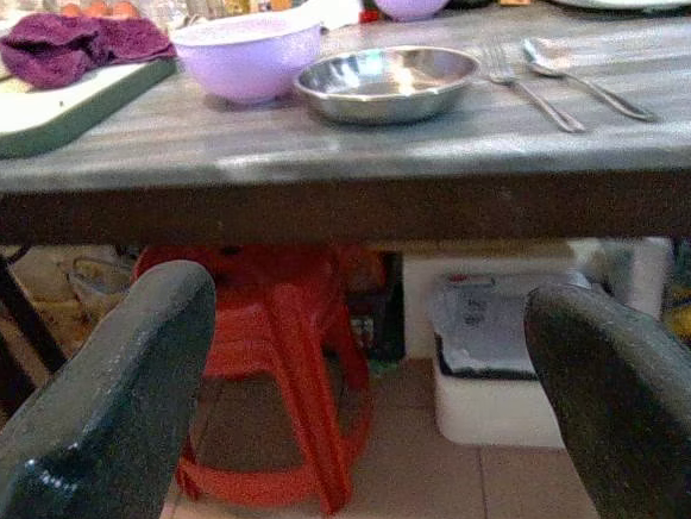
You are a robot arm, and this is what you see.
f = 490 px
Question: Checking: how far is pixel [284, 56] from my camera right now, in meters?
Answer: 0.423 m

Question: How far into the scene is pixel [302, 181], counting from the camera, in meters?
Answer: 0.356 m

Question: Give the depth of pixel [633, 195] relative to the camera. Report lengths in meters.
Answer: 0.333 m

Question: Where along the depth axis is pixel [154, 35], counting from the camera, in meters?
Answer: 0.630 m

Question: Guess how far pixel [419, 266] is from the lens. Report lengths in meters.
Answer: 0.957 m

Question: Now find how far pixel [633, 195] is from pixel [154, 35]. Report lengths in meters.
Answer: 0.594 m

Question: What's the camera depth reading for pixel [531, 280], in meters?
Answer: 0.953 m

